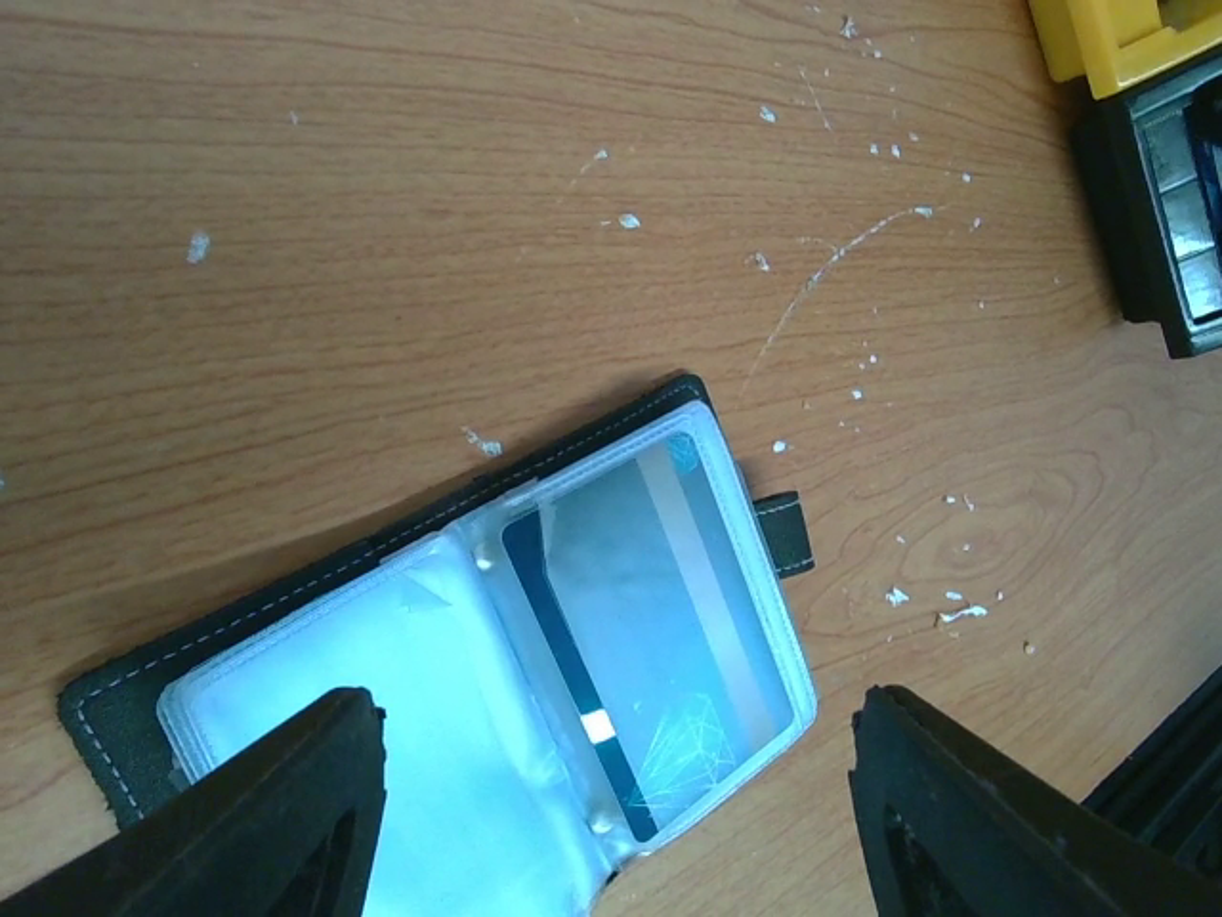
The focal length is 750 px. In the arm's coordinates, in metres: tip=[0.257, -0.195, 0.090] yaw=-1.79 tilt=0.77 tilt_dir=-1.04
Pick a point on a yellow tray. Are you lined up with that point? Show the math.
Yellow tray: pixel (1117, 42)
Where the gripper would land, going straight down: (419, 651)
Error right in the image: about 0.269 m
Error up in the image: about 0.209 m
Image right, in the arm's axes = (cos(yaw), sin(yaw)) = (cos(-1.79), sin(-1.79)) = (-0.217, -0.976)
Image up, in the arm's axes = (-sin(yaw), cos(yaw)) = (0.976, -0.217)
Move = error right * image right + error up * image up = 0.269 * (-0.217, -0.976) + 0.209 * (0.976, -0.217) = (0.146, -0.308) m
Target = tip + move = (0.257, -0.195) + (0.146, -0.308) = (0.403, -0.503) m
Distance to move = sqrt(0.146^2 + (-0.308)^2) = 0.341 m
Lined up (within 0.02 m)? 0.341 >= 0.02, so no
